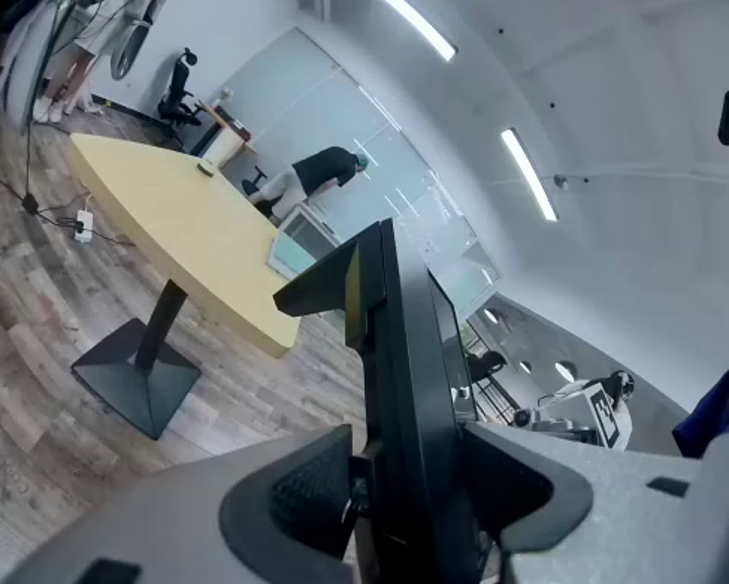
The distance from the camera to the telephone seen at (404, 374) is 0.09 m.
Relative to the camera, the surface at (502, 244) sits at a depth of 3.52 m.
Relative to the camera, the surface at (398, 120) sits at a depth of 2.90 m.
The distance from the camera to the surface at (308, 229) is 3.16 m.
